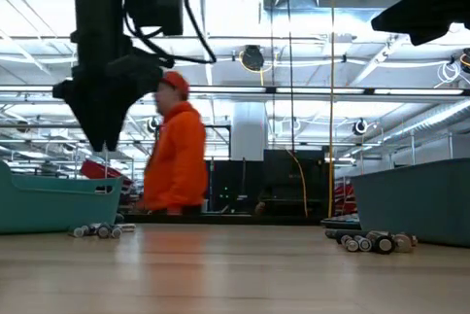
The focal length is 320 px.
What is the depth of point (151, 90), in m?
0.453
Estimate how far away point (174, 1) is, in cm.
37.2
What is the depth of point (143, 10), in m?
0.377
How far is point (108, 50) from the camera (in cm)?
37.6
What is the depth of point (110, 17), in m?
0.377
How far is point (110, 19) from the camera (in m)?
0.377
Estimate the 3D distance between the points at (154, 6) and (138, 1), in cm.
1.9
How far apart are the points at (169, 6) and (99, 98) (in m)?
0.138
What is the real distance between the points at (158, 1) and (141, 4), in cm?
2.1
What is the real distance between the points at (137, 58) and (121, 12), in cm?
11.1
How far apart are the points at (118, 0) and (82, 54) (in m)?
0.083
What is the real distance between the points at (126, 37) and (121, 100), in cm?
8.4
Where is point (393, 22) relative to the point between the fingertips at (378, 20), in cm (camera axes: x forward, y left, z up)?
-1.3, -0.7, -0.8
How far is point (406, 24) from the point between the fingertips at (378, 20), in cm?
3.2
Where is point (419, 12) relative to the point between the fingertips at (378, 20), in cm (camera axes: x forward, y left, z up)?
-2.2, -2.5, -0.3
